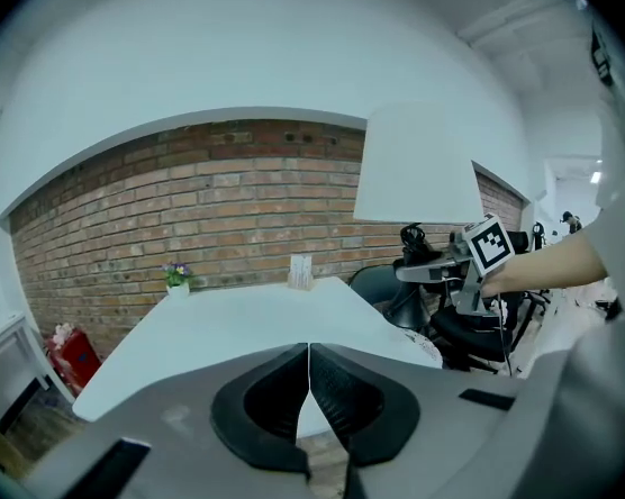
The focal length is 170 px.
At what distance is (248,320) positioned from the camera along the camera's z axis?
1.522 ft

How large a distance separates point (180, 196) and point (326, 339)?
2.405 ft

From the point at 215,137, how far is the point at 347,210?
64.1 centimetres

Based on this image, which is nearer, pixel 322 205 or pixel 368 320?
pixel 368 320

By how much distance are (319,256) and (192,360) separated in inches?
24.06

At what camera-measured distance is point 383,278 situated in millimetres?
811

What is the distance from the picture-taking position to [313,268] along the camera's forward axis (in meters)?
0.771

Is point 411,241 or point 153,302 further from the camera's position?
point 153,302

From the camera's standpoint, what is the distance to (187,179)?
1.811 feet

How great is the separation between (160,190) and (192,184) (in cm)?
14.7

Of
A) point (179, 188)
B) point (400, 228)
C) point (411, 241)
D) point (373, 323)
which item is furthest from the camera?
point (400, 228)

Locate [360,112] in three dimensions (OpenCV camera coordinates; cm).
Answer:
(18.9, -53.2, 55.8)

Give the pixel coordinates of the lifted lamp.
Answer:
[413, 175]

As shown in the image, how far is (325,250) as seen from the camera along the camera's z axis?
0.772 m

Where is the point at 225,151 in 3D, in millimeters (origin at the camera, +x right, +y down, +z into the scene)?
(-336, -394, 576)

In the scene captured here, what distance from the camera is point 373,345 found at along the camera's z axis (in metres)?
0.361

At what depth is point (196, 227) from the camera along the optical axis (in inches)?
23.49

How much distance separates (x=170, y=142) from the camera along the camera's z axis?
0.497 metres
